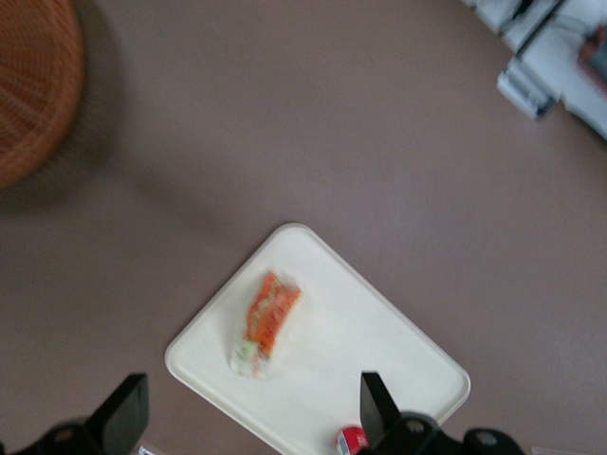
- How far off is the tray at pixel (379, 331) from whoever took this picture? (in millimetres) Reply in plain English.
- Estimated at 497 mm.
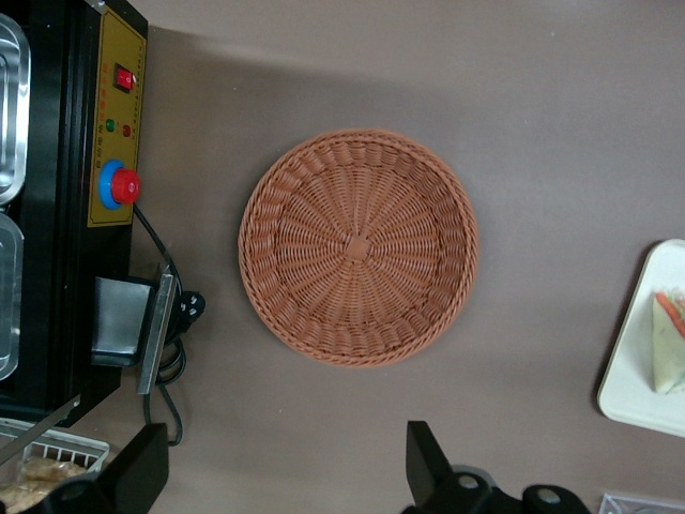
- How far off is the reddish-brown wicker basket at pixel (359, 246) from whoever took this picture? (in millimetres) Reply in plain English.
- Estimated at 546 mm.
